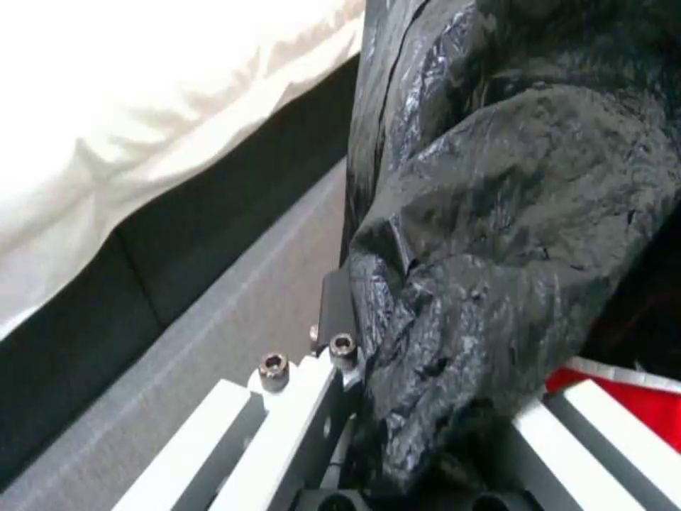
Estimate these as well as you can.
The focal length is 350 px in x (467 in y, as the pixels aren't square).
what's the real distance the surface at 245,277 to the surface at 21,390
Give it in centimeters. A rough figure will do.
23

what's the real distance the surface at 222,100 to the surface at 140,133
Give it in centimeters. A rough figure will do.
9

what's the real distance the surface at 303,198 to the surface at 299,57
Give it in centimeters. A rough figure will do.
17

